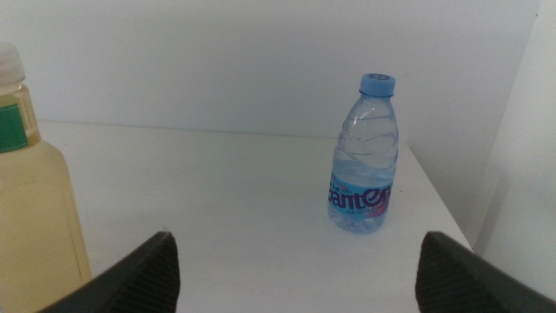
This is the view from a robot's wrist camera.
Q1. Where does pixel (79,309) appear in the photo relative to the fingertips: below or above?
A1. below

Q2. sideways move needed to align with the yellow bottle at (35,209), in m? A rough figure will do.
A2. 0.15 metres left

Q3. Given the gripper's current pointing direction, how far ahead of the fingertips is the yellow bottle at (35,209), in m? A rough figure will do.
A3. 0.11 metres

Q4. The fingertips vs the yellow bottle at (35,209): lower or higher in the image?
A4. lower

